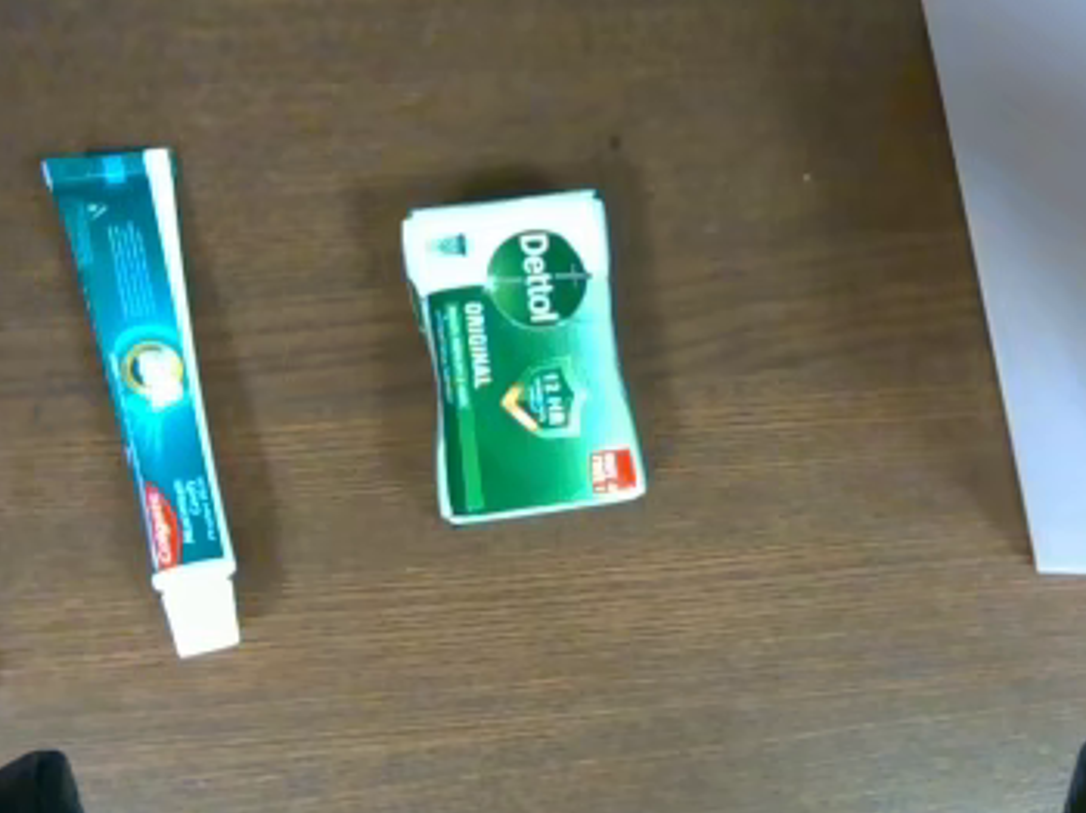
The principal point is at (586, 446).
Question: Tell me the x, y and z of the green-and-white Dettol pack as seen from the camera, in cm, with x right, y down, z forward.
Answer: (-2.0, -5.0, 27.2)

